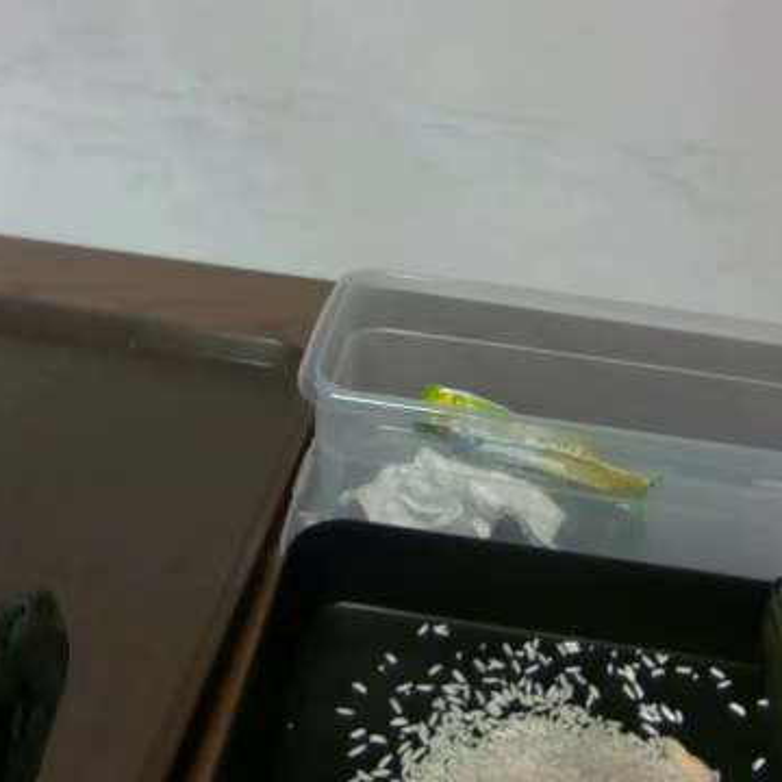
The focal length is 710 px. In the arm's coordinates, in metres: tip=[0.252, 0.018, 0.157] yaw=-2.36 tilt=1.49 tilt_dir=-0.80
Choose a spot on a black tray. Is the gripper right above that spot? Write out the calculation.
Black tray: pixel (376, 578)
Going straight down, the gripper lands: below the picture
Offset right in the picture ≈ 0.002 m
Offset up in the picture ≈ 0.161 m
Picture right, in the arm's axes = (cos(yaw), sin(yaw)) = (cos(-2.36), sin(-2.36)) = (-0.710, -0.704)
Picture up, in the arm's axes = (-sin(yaw), cos(yaw)) = (0.704, -0.710)
Move = offset right × picture right + offset up × picture up = 0.002 × (-0.710, -0.704) + 0.161 × (0.704, -0.710) = (0.112, -0.116) m
New position = tip + move = (0.252, 0.018) + (0.112, -0.116) = (0.364, -0.098) m
Distance to move = √(0.112² + (-0.116)²) = 0.161 m
Lined up (within 0.02 m)? 0.161 ≥ 0.02, so no
